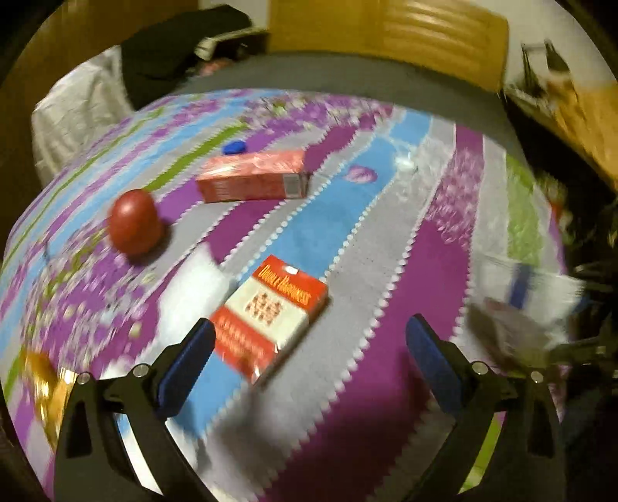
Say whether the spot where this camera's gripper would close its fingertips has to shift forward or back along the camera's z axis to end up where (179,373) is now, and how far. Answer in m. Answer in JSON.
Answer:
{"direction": "back", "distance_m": 0.061}

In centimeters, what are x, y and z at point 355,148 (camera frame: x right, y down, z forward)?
(6.4, -15.5, 31.5)

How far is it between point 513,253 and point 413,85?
644 millimetres

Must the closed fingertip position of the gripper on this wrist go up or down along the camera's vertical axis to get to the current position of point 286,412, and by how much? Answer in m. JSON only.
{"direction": "down", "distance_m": 0.067}

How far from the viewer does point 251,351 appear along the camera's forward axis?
0.446ft

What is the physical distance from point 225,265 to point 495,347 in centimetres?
24.5

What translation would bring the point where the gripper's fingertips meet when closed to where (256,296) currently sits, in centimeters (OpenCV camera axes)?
(-3.7, -0.7, 2.7)

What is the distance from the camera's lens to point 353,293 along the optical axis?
0.180 meters

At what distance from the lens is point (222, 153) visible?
320 millimetres

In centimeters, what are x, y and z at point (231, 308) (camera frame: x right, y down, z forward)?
(-5.4, 3.6, 15.2)

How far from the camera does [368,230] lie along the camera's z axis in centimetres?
21.9

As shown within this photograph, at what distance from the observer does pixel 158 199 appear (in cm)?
28.8

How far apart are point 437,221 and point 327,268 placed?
0.427 ft

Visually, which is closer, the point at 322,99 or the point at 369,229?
the point at 369,229

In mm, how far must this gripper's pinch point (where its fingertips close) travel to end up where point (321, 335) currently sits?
39

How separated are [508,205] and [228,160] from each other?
0.370 m

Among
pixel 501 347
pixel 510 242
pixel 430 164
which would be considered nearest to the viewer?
pixel 501 347

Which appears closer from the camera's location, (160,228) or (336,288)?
(336,288)

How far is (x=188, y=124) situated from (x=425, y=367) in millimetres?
626

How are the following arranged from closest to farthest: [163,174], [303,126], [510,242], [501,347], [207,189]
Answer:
1. [501,347]
2. [510,242]
3. [207,189]
4. [163,174]
5. [303,126]

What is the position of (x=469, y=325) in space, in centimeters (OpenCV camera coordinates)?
(12.4, 5.4, 15.0)

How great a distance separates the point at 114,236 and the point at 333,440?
10.94 inches

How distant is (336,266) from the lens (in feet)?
0.650

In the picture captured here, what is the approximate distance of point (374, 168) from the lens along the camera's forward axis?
282 mm

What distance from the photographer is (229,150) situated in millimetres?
314

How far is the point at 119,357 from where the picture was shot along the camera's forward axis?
14.8cm

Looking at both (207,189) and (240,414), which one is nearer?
(240,414)
